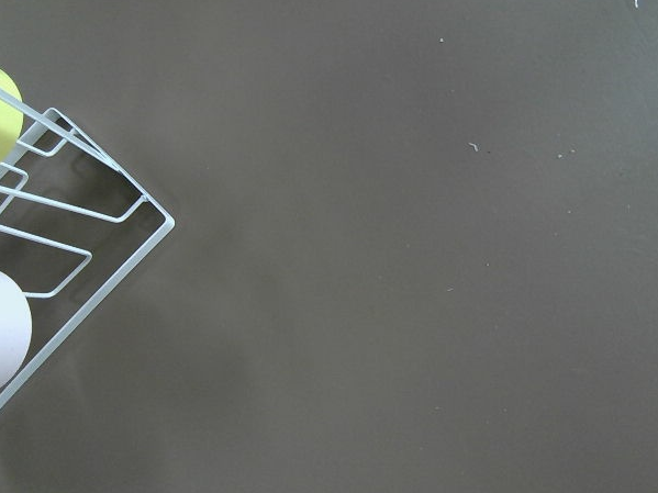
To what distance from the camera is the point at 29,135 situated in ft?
1.297

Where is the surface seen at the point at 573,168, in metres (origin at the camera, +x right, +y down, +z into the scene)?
(0.177, -0.057, 0.370)

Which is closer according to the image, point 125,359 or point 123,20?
point 125,359

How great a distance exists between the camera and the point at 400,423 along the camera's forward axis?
0.354 m

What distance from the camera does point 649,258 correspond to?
14.00 inches

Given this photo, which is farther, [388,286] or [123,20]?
[123,20]

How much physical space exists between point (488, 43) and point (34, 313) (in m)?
0.401

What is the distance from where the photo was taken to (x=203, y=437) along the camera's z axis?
1.195ft

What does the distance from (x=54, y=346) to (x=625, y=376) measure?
0.407 metres

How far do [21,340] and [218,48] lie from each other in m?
0.256

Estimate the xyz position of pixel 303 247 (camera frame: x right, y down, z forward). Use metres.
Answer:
(-0.019, 0.001, 0.378)

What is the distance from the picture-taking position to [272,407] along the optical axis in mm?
363

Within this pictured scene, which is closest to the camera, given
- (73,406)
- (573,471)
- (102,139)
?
(573,471)

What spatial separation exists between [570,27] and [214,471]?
16.48 inches

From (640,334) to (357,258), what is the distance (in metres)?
0.202

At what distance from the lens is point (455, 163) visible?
0.378 metres

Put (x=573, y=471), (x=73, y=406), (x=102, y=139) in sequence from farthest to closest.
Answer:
(x=102, y=139)
(x=73, y=406)
(x=573, y=471)

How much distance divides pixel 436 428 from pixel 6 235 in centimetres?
35.5

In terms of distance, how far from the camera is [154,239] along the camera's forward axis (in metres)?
0.382

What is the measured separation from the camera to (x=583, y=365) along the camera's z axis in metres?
0.349

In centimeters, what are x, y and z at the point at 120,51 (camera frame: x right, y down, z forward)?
(-16.9, -15.8, 41.5)

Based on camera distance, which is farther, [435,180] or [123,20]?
[123,20]

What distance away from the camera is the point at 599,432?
341 millimetres
